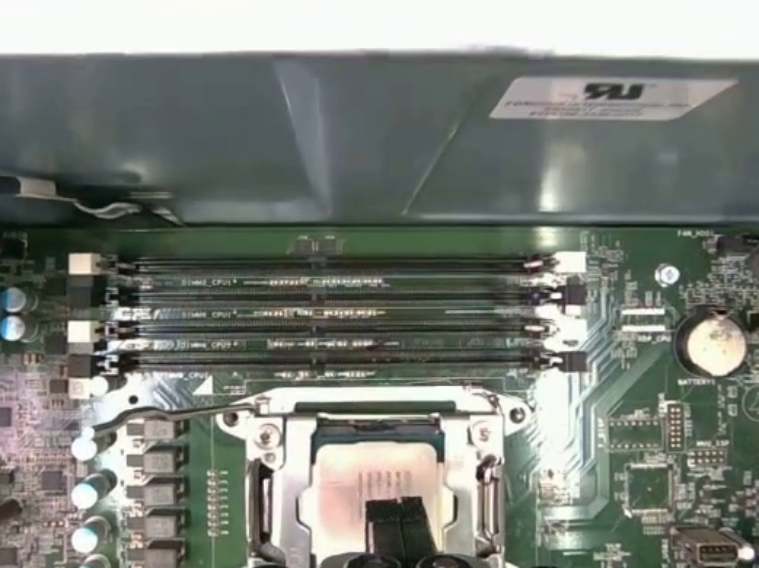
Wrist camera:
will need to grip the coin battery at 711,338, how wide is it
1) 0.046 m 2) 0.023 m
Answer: 2) 0.023 m
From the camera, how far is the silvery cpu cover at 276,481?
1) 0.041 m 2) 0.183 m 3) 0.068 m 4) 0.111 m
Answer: 2) 0.183 m
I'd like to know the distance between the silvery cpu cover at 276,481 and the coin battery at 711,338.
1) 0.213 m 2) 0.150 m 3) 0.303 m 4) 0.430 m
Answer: 2) 0.150 m
